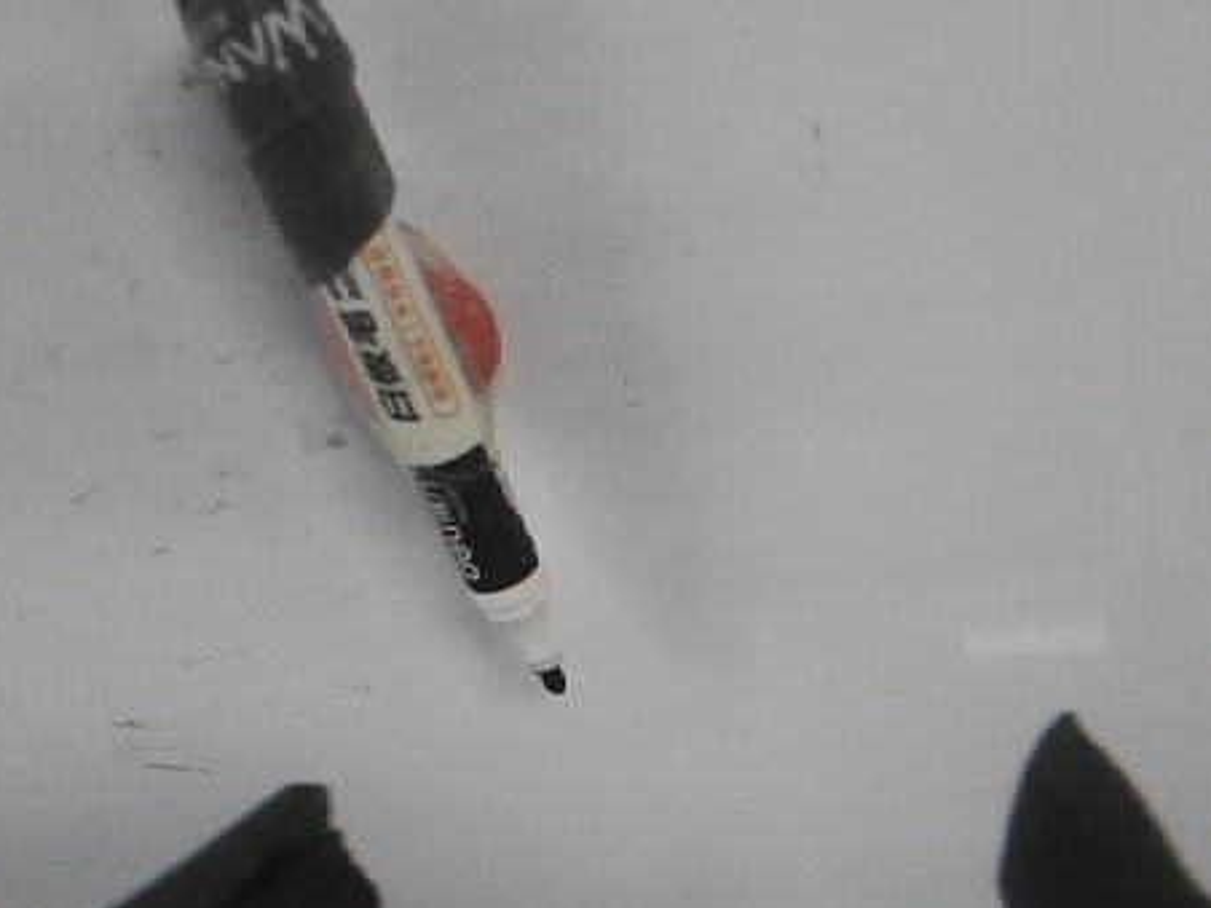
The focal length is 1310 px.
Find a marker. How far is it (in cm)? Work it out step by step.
Position in the image: (413, 336)
Endpoints: (335, 362), (481, 295)
Span in pixels = √((481 − 335)² + (362 − 295)²) = 161 px
Actual span ≈ 2.7 cm
Distance from the camera = focal length × actual span / span in pixels = 1310 × 2.7 / 161 = 22.0 cm
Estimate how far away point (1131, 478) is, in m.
0.263
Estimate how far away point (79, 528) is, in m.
0.252
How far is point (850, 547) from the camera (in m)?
0.267
